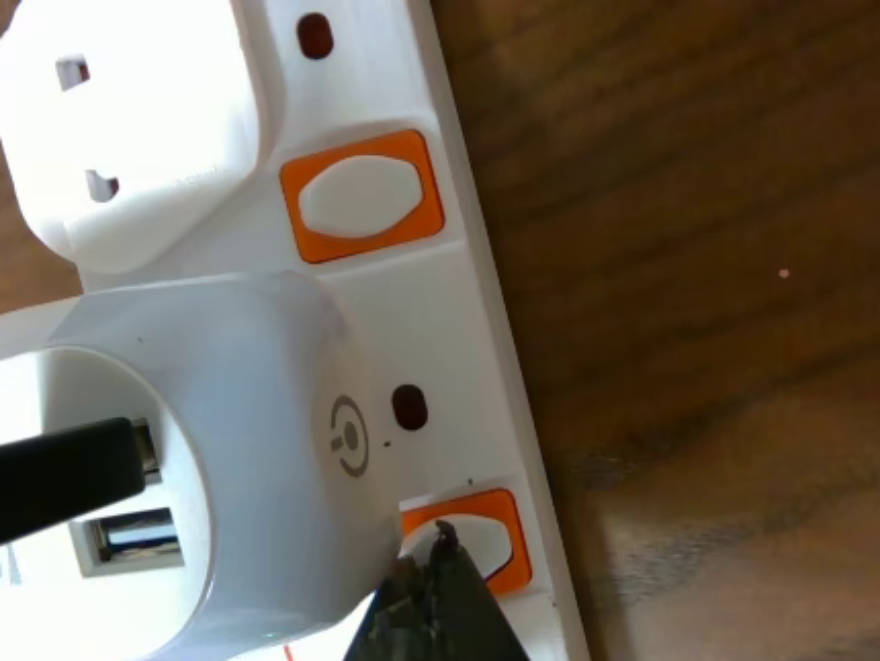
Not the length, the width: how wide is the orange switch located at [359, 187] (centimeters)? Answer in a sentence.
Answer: To grasp the orange switch located at [359, 187], the gripper must open about 1.5 cm.
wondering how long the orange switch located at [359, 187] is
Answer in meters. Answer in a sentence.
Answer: From one end to the other, the orange switch located at [359, 187] is roughly 0.022 m.
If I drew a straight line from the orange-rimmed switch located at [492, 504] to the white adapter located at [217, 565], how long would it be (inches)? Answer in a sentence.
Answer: A straight line from the orange-rimmed switch located at [492, 504] to the white adapter located at [217, 565] would be 1.7 in long.
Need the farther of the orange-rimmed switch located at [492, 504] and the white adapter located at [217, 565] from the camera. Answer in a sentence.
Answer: Of the orange-rimmed switch located at [492, 504] and the white adapter located at [217, 565], the more remote from the camera is the orange-rimmed switch.
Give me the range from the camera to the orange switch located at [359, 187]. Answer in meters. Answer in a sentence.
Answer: From the viewpoint of this photo, the orange switch located at [359, 187] is 0.096 m away.
